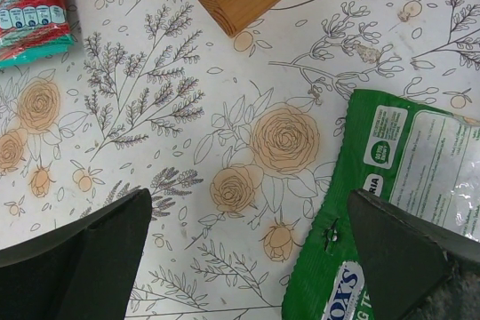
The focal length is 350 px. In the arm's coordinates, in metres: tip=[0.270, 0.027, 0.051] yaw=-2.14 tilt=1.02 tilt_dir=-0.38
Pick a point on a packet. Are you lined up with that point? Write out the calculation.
Packet: pixel (15, 24)
Where the gripper would land, going straight down: (275, 198)
Gap right in the image ≈ -0.163 m
Gap up in the image ≈ 0.113 m
Image right, in the arm's axes = (cos(yaw), sin(yaw)) = (cos(-2.14), sin(-2.14)) = (-0.539, -0.842)
Image up, in the arm's axes = (-sin(yaw), cos(yaw)) = (0.842, -0.539)
Move = gap right · image right + gap up · image up = -0.163 · (-0.539, -0.842) + 0.113 · (0.842, -0.539) = (0.183, 0.076) m
Goal = tip + move = (0.270, 0.027) + (0.183, 0.076) = (0.453, 0.103) m
Length of the move = √(0.183² + 0.076²) = 0.198 m
Lined up (within 0.02 m)? 0.198 ≥ 0.02, so no
